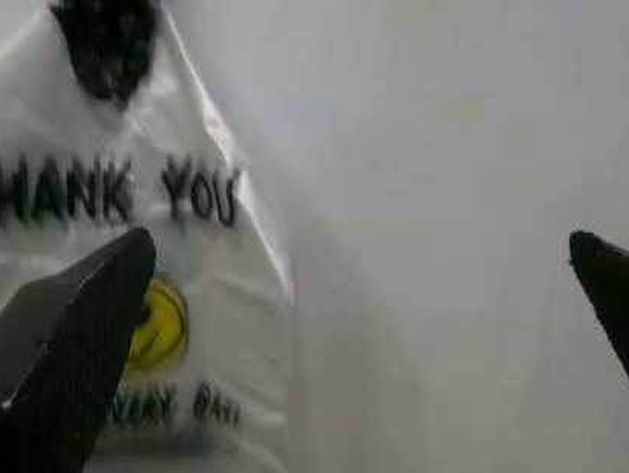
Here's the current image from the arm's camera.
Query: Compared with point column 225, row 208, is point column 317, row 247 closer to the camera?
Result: Nope.
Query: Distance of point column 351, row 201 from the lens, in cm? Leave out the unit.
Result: 43.7
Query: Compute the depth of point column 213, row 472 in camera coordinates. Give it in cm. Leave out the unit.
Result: 43.2
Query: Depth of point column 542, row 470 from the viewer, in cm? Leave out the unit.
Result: 47.6
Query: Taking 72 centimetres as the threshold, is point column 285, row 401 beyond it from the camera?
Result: Nope.
